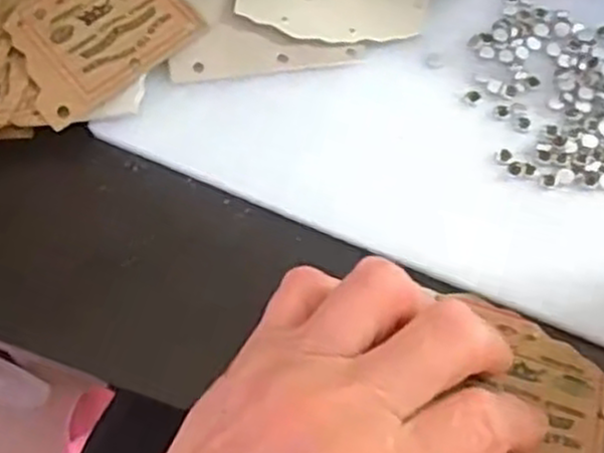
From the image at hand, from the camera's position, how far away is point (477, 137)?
1.053 ft

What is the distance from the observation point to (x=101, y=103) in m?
0.307

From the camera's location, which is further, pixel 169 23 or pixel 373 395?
pixel 169 23

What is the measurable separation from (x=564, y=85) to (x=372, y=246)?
0.368 feet

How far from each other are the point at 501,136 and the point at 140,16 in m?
0.160

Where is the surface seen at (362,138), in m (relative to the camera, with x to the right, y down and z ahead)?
(0.025, -0.037, 0.321)

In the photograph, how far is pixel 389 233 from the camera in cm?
30.7

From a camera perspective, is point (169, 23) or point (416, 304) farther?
point (169, 23)

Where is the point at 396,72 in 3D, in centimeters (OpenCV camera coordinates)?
(4.1, -6.6, 33.2)

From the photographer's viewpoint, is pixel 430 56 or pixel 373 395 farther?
pixel 430 56

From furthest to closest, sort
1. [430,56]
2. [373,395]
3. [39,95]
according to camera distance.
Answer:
[430,56] > [39,95] > [373,395]

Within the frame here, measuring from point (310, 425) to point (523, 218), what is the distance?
13.2 centimetres

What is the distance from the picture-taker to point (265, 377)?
247 millimetres

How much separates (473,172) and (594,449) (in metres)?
0.109

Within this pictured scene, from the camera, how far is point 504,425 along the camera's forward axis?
24.3 centimetres

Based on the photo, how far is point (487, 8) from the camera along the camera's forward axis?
1.132 ft

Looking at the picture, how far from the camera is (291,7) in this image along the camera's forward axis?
1.081ft

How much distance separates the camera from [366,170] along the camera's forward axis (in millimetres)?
316

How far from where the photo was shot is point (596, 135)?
0.323 m

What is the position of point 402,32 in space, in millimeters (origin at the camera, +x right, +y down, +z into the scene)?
(44, -86, 337)

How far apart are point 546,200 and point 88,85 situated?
0.620ft

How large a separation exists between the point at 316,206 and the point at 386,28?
8.9cm

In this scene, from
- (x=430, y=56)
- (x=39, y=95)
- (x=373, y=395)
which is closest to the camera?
(x=373, y=395)
